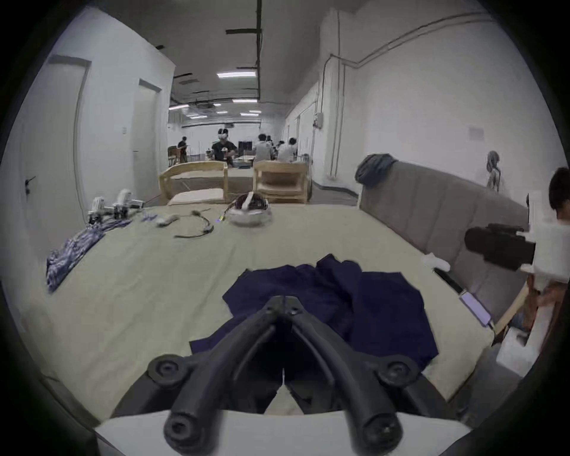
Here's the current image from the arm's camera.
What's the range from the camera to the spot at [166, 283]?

Around 381 millimeters.

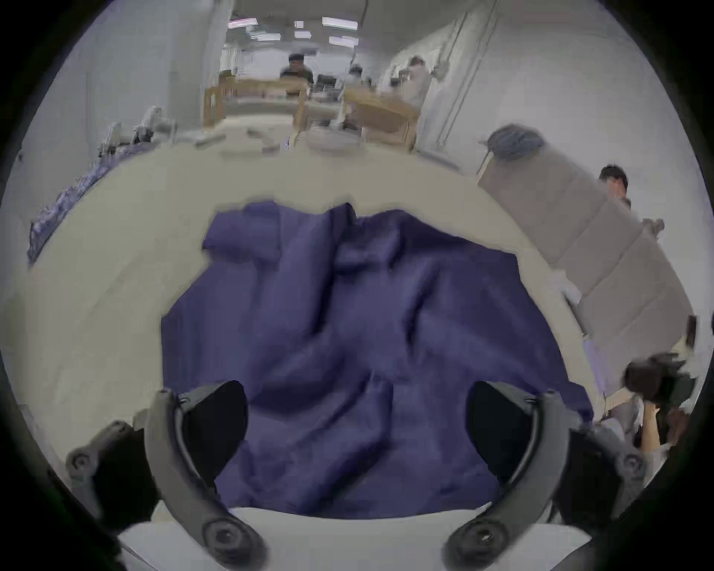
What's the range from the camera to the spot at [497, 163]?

Around 760 millimeters.

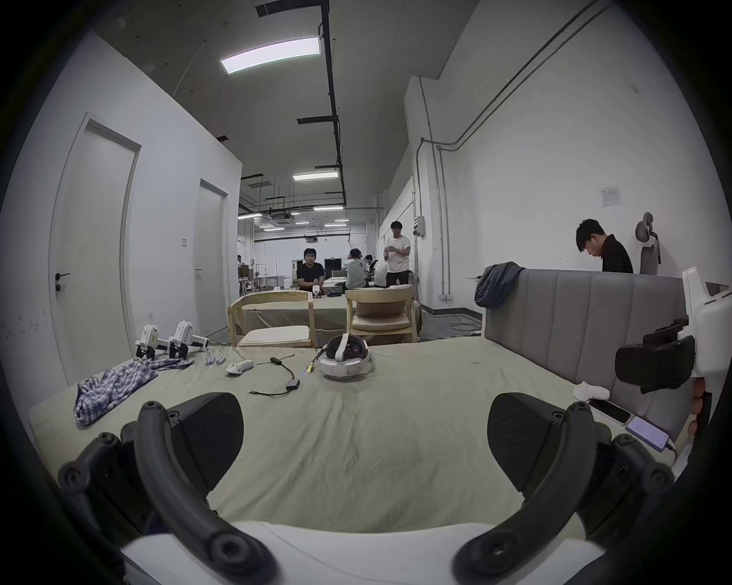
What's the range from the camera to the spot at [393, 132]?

Around 5291 millimeters.

